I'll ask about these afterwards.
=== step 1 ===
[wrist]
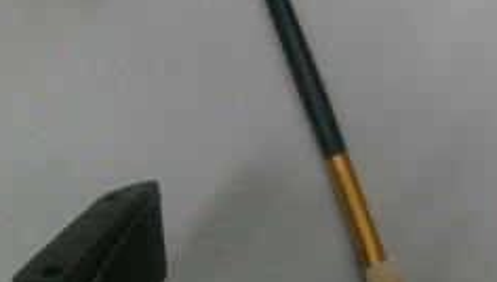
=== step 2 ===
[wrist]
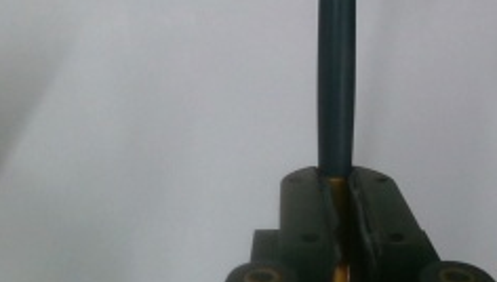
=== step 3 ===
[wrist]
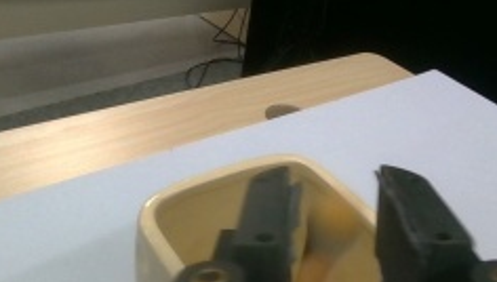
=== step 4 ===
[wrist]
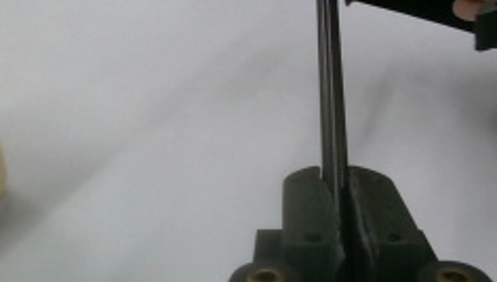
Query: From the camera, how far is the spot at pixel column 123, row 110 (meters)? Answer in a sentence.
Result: It's roughly 0.325 m from the lens.
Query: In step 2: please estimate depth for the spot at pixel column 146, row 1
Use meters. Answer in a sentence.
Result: I'd estimate 0.267 m.
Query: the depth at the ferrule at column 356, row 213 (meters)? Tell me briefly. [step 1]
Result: Roughly 0.137 m.
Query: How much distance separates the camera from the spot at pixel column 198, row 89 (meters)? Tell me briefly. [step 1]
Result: 0.146 m.
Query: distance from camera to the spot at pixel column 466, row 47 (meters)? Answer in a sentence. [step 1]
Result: I'd estimate 0.150 m.
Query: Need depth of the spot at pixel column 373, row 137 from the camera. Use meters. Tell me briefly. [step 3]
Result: About 0.429 m from the camera.
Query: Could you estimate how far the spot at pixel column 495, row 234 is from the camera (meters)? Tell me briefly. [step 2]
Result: Roughly 0.221 m from the viewpoint.
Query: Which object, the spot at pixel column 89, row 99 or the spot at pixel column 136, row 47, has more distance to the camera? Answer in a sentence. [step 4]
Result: The spot at pixel column 136, row 47 is deeper.
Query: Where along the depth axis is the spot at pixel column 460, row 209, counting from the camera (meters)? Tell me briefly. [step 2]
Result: Depth: 0.226 m.
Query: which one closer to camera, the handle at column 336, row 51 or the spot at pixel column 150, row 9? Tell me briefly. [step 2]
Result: Looks like the handle at column 336, row 51.
